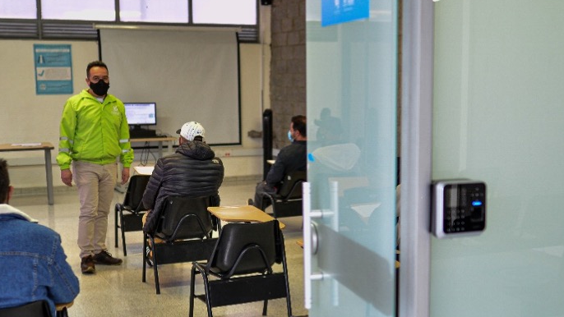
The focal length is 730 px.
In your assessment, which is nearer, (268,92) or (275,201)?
(275,201)

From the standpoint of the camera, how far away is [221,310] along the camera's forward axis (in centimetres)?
463

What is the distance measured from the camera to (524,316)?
6.51 feet

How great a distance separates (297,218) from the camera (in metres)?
7.58

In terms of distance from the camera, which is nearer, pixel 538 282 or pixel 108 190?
pixel 538 282

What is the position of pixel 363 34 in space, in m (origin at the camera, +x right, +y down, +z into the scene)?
(0.21, -0.32, 1.88)

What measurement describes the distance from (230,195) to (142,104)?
1.86m

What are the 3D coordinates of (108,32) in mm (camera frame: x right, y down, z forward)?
(-2375, -1724, 10091)

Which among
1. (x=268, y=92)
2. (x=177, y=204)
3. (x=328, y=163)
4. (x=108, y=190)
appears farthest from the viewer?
(x=268, y=92)

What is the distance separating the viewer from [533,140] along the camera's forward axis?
192 centimetres

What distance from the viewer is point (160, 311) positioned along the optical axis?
4.59m

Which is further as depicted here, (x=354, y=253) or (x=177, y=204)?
(x=177, y=204)

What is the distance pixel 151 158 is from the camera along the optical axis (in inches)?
417

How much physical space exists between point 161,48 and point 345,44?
8.78 metres

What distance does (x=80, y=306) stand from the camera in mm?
4676

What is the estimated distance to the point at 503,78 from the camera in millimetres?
1862

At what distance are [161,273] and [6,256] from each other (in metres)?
3.20

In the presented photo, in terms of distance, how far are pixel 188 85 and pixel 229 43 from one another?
882mm

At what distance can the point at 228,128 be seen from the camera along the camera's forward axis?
11.0 metres

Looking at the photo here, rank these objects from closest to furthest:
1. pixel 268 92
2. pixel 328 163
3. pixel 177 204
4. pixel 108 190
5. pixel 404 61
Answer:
pixel 404 61 < pixel 328 163 < pixel 177 204 < pixel 108 190 < pixel 268 92

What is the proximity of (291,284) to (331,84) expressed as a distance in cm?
328

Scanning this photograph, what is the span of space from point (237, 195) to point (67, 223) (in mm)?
2541

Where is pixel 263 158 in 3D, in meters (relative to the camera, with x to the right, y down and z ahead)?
(-0.27, 0.00, 10.57)
